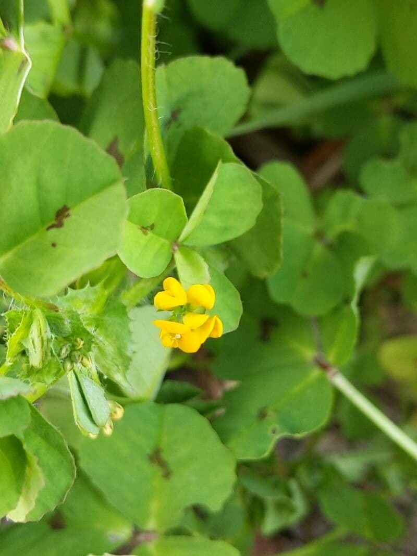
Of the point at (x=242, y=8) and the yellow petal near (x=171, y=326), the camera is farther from the point at (x=242, y=8).
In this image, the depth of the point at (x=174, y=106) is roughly 12.0 cm.
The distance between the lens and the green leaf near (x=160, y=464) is 12.5 cm.
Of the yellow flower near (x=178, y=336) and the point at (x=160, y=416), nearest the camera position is the yellow flower near (x=178, y=336).
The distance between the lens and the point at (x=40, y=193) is 10.1 cm.
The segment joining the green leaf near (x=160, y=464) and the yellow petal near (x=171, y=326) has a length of 3.0 cm.
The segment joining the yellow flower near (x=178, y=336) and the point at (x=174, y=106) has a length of 3.3 cm.
